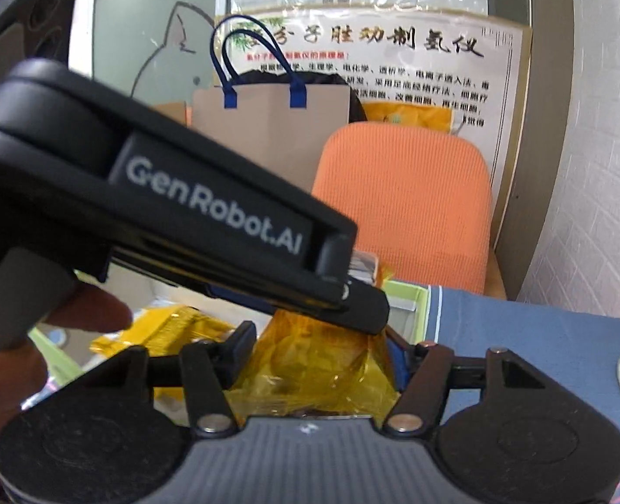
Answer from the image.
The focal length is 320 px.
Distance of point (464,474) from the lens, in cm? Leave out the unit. 3.9
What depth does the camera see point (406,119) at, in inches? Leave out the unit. 32.7
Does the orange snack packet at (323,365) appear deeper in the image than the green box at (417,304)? No
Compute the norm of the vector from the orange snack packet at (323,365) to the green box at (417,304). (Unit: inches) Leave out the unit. 5.2
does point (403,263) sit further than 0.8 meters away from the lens No
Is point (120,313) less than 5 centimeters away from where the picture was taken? No
